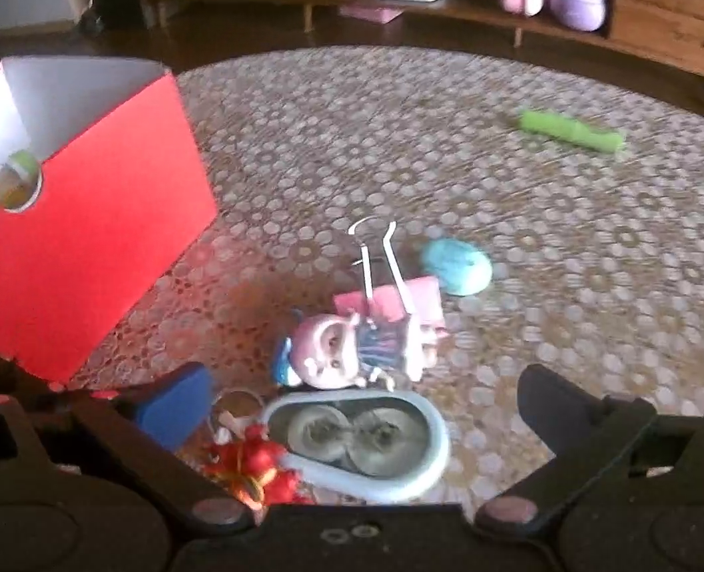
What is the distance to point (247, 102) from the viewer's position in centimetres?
42.4

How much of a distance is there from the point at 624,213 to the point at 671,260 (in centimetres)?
4.7

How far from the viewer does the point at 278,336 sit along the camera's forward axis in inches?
10.03

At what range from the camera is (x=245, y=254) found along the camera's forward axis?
29.7cm

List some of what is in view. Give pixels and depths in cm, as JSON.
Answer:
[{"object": "green tube", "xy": [569, 130], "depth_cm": 33.2}, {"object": "case", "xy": [416, 471], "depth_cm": 18.5}, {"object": "pink binder clip", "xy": [391, 290], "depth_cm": 23.5}, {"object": "open red box", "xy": [43, 251], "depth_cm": 20.8}]

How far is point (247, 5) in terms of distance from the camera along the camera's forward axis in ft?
6.640

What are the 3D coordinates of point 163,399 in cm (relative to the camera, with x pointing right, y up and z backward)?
(-4.1, -2.5, -10.0)

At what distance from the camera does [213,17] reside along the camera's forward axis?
198.1 cm

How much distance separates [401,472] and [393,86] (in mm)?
340

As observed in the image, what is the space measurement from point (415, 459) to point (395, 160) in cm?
22.0

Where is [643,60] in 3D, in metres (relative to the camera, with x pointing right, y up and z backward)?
(1.032, 0.786, -1.405)

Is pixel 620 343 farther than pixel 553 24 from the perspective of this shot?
No

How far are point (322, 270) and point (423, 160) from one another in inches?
4.65

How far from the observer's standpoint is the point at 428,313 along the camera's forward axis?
237mm

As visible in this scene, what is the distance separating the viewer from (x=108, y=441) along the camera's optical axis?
0.238 ft

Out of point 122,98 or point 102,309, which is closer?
point 102,309

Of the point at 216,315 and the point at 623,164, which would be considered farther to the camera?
the point at 623,164

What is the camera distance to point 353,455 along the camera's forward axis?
0.196 metres
